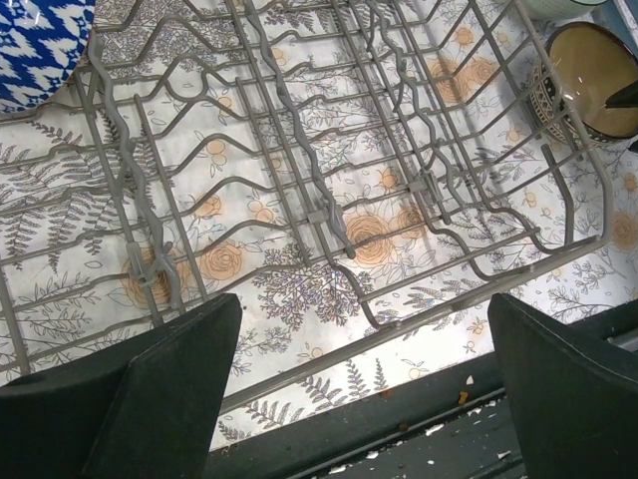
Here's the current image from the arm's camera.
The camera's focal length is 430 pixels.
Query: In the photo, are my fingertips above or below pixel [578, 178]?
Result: The fingertips appear below pixel [578, 178] in the photo.
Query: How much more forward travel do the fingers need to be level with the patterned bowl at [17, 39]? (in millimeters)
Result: About 133 mm, forward only.
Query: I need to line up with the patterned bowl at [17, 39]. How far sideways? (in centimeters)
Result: Approximately 17.6 cm left.
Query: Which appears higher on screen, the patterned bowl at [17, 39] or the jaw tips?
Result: In the image, the patterned bowl at [17, 39] appears higher than the jaw tips.
